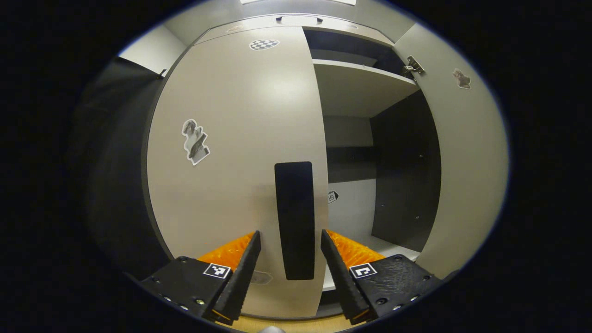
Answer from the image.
How much distance lies between point (245, 95) and point (189, 108), point to point?
(A) 2.4 cm
(B) 15.7 cm
(C) 8.5 cm
(D) 4.5 cm

C

What's the depth to point (189, 108)?
(A) 15.2 cm
(B) 3.9 cm
(C) 7.7 cm

A

Can you measure point (420, 189) to point (403, 214)?
(A) 9.8 cm
(B) 5.7 cm
(C) 1.9 cm
(D) 3.3 cm

A

what is distance between point (297, 74) and point (224, 252)
(A) 24.1 cm
(B) 46.7 cm

A

